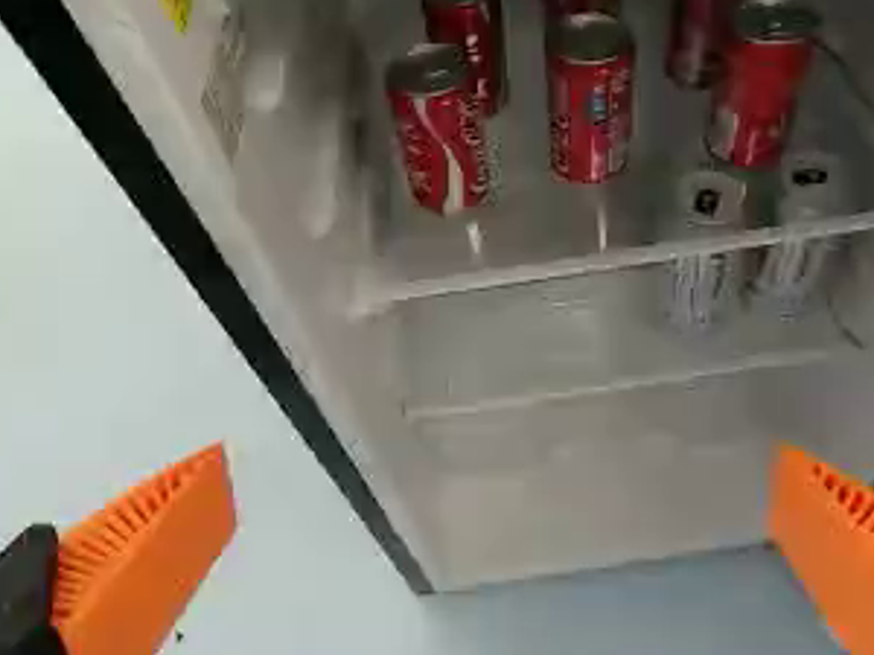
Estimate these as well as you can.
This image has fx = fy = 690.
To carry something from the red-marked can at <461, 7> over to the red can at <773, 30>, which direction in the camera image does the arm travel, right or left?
right
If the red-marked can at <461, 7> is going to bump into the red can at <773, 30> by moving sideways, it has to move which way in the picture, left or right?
right
